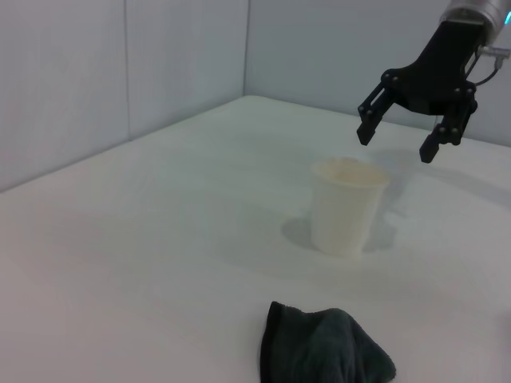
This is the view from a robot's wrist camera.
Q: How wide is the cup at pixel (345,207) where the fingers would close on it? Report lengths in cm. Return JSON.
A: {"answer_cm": 6.0}
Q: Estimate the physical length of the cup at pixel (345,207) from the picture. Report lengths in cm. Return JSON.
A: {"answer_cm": 9.9}
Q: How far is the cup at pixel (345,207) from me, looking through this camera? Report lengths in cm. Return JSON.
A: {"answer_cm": 44.4}
